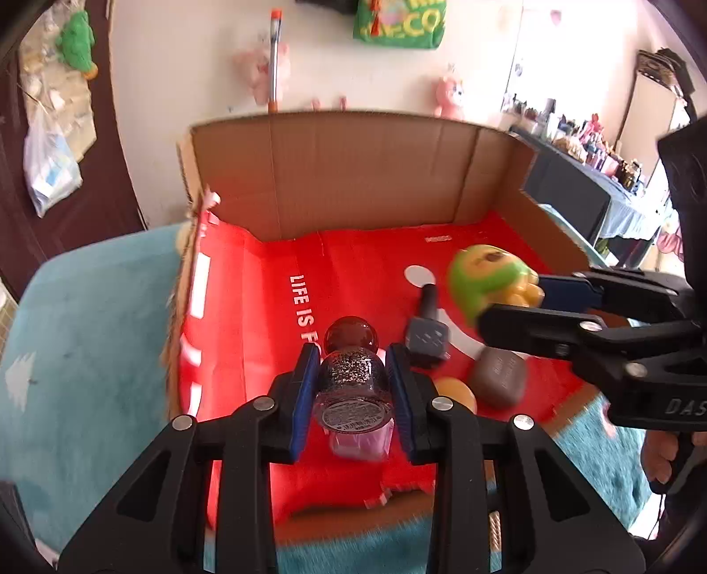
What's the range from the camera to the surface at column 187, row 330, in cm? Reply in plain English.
Roughly 14.4 centimetres.

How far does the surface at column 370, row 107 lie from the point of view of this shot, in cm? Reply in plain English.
92.1 centimetres.

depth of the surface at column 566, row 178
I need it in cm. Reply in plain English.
I'd estimate 80.7 centimetres.

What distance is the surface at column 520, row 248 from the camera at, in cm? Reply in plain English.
The camera is 29.1 centimetres from the surface at column 520, row 248.

